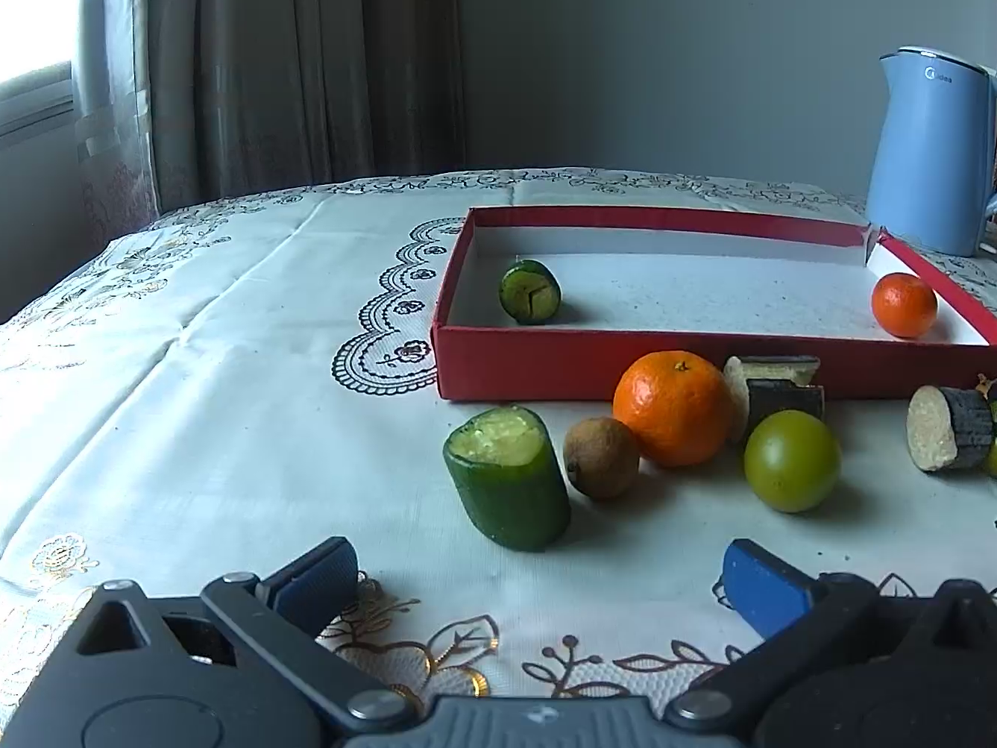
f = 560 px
1. Going by the image alone, is the red tray seen at 716,286 on the right or the left of the blue electric kettle?
a) right
b) left
b)
2. With the camera as the reference point, is the cut cucumber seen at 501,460 farther or closer than the red tray seen at 716,286?
a) farther
b) closer
b)
3. To reach the cut cucumber, which is stationary, would the blue electric kettle move closer to the camera or farther from the camera?
a) closer
b) farther
a)
4. Toward the blue electric kettle, does the cut cucumber need to move up or down in the image?
a) down
b) up
b)
5. I need the cut cucumber at the blue electric kettle. Do I move it left or right in the picture?
a) left
b) right
b)
